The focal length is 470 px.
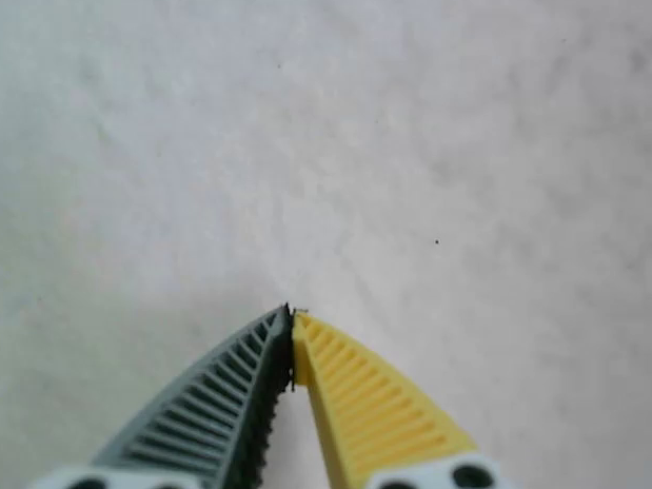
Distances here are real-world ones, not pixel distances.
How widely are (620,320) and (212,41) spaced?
16.0cm

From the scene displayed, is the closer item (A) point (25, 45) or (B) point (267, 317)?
(B) point (267, 317)

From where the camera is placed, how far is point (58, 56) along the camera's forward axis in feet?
0.566

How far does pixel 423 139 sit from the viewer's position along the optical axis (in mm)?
155

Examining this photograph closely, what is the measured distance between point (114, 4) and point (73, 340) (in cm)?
12.1

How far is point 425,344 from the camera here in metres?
0.144

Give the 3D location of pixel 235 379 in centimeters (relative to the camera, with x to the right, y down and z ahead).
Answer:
(-1.9, 2.8, 10.0)

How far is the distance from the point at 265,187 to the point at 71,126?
0.241 feet

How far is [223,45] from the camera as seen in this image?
0.548 feet

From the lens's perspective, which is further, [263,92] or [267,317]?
[263,92]

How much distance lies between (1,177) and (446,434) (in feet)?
0.547

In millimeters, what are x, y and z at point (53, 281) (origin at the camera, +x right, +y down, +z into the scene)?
(-90, 12, 157)

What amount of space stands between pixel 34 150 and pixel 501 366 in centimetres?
17.1

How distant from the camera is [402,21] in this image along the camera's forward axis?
0.163m

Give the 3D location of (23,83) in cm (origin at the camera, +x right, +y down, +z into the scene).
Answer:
(-10.9, -5.8, 17.2)

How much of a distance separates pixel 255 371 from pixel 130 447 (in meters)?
0.029

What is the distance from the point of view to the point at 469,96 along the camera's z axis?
0.156 m

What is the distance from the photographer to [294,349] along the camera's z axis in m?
0.118

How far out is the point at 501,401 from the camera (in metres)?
0.139

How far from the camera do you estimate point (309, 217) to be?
154mm
